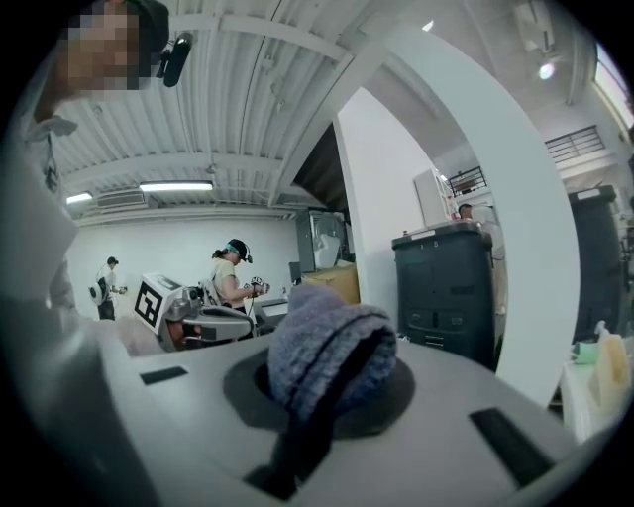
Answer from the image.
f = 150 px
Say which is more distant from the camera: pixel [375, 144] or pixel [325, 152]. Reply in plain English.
The farther one is pixel [325, 152].
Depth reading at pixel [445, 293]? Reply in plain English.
I'd say 61 centimeters.
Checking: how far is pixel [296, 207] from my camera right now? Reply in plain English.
Maybe 310 centimeters.
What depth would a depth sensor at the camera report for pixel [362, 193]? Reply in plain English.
Approximately 109 centimeters.
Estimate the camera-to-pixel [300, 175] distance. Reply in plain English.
Maybe 220 centimeters.
